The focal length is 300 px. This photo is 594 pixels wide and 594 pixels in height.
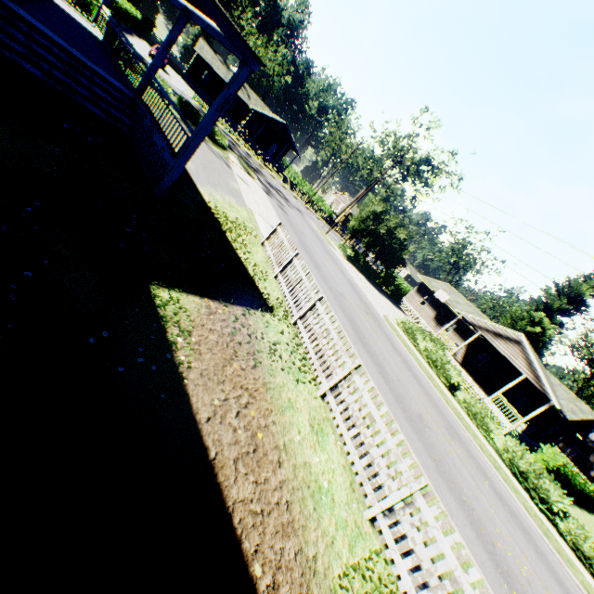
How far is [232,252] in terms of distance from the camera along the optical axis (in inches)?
377

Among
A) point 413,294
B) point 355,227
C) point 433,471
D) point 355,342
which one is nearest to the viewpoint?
point 433,471

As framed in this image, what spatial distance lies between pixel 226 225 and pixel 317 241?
16172mm

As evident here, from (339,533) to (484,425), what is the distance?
17.4m

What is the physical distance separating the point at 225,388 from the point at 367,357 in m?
8.32

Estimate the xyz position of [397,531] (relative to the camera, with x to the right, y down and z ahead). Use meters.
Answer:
(1.65, 3.83, 4.86)

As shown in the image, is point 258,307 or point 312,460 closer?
point 312,460

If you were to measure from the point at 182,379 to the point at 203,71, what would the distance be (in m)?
57.0

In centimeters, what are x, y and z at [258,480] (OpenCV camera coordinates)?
(-54, 256, 415)

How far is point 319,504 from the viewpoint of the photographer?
465cm

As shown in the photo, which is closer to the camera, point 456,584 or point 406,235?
point 456,584

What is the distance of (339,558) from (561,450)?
75658 millimetres

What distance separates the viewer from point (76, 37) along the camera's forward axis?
35.6 ft

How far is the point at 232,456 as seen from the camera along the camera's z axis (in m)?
4.12

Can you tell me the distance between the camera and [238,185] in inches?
723

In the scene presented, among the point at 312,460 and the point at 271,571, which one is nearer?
the point at 271,571

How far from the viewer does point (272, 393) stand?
582 cm

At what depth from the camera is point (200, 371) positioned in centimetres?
483

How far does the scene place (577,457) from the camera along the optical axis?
54125 mm

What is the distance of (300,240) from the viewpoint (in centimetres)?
2019

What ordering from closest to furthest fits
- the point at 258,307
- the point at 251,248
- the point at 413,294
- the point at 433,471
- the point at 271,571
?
the point at 271,571, the point at 258,307, the point at 433,471, the point at 251,248, the point at 413,294

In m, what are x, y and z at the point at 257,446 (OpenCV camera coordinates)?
(-0.61, 2.31, 4.57)

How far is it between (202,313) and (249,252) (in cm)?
510
